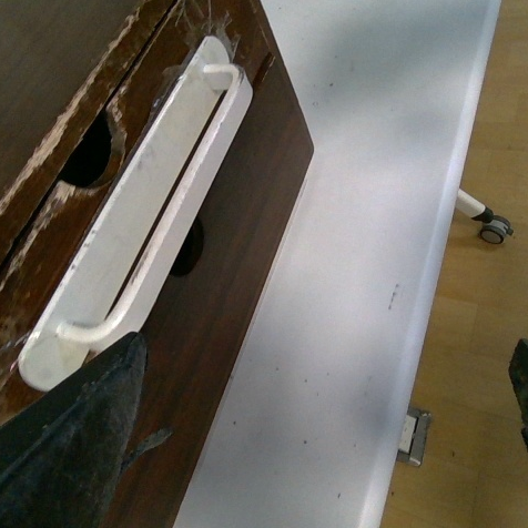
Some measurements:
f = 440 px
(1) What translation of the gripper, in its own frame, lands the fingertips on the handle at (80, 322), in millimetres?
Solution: left 93 mm, then down 42 mm, then forward 70 mm
